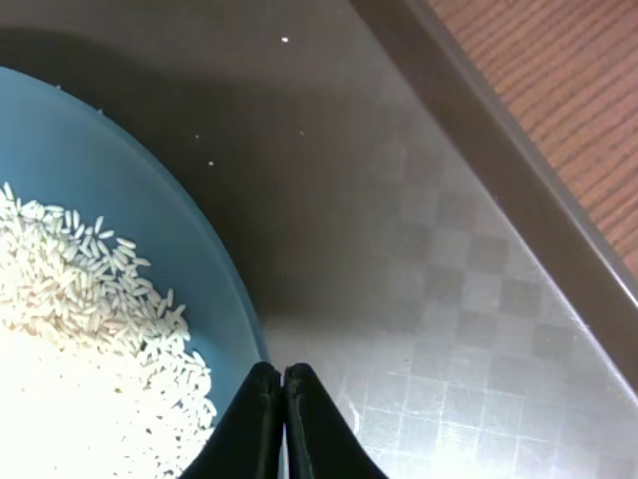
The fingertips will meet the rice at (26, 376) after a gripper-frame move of 0.083 metres to the left, 0.042 metres down and 0.045 metres forward.
